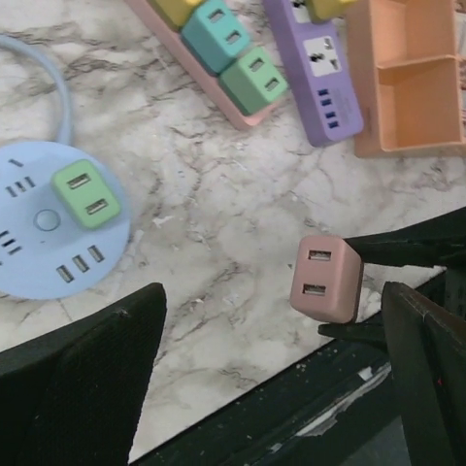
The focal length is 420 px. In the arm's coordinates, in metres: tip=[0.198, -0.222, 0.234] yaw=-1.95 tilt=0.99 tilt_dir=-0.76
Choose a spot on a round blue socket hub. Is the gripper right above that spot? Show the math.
Round blue socket hub: at (25, 248)
Where the gripper would land: (145, 263)
Error right in the picture ≈ -0.083 m
Error up in the picture ≈ 0.014 m
Picture right, in the arm's axes = (cos(yaw), sin(yaw)) = (cos(-1.95), sin(-1.95)) = (-0.370, -0.929)
Picture up, in the arm's axes = (-sin(yaw), cos(yaw)) = (0.929, -0.370)
Move = error right × picture right + error up × picture up = -0.083 × (-0.370, -0.929) + 0.014 × (0.929, -0.370) = (0.044, 0.072) m
Target = tip + move = (0.198, -0.222) + (0.044, 0.072) = (0.242, -0.150) m
Distance to move = √(0.044² + 0.072²) = 0.084 m
Lined up (within 0.02 m)? 0.084 ≥ 0.02, so no
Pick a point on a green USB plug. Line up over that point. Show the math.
Green USB plug: at (80, 186)
Where the gripper would land: (145, 263)
Error right in the picture ≈ -0.054 m
Error up in the picture ≈ 0.051 m
Picture right, in the arm's axes = (cos(yaw), sin(yaw)) = (cos(-1.95), sin(-1.95)) = (-0.370, -0.929)
Picture up, in the arm's axes = (-sin(yaw), cos(yaw)) = (0.929, -0.370)
Move = error right × picture right + error up × picture up = -0.054 × (-0.370, -0.929) + 0.051 × (0.929, -0.370) = (0.067, 0.031) m
Target = tip + move = (0.198, -0.222) + (0.067, 0.031) = (0.265, -0.191) m
Distance to move = √(0.067² + 0.031²) = 0.074 m
Lined up already (within 0.02 m)? 0.074 ≥ 0.02, so no
